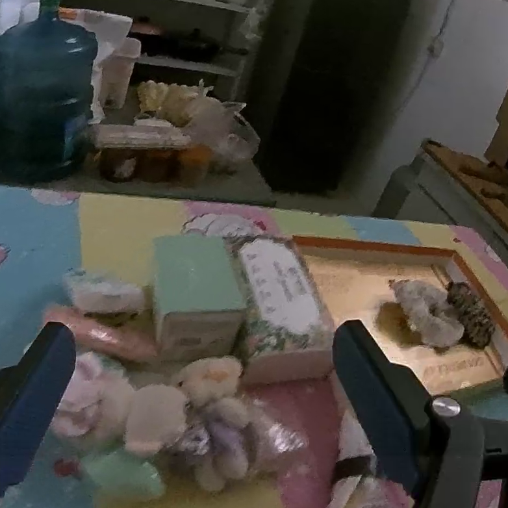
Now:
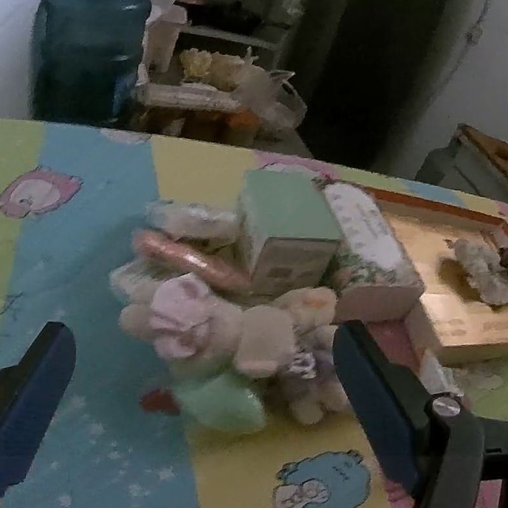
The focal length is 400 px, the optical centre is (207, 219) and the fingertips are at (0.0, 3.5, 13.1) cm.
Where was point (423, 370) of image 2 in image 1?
[342, 431]
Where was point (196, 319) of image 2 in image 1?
[87, 400]
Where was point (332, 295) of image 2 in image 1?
[237, 365]
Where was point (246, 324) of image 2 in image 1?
[134, 406]
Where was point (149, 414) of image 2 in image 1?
[60, 479]
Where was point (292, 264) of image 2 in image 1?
[198, 333]
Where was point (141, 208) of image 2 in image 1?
[60, 277]
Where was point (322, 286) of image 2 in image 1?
[229, 354]
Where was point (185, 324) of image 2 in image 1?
[77, 405]
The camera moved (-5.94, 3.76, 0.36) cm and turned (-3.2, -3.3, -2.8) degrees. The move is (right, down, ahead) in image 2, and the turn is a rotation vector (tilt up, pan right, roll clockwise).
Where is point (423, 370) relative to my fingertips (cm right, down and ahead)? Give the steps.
In image 1: (342, 431)
Lens distortion: too large to triangulate
Estimated depth ≈ 27.5 cm
Right of the camera ≈ 17.7 cm
Down from the camera ≈ 12.4 cm
From the fingertips = (right, down, depth) - fingertips = (17.7, 12.4, 27.5) - (0.0, 3.5, 13.1) = (17.7, 8.9, 14.4) cm
Between the fingers? no
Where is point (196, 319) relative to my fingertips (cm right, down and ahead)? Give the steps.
In image 1: (87, 400)
Lens distortion: too large to triangulate
Estimated depth ≈ 22.3 cm
Right of the camera ≈ -0.7 cm
Down from the camera ≈ 5.7 cm
From the fingertips = (right, down, depth) - fingertips = (-0.7, 5.7, 22.3) - (0.0, 3.5, 13.1) = (-0.7, 2.2, 9.2) cm
Between the fingers? no
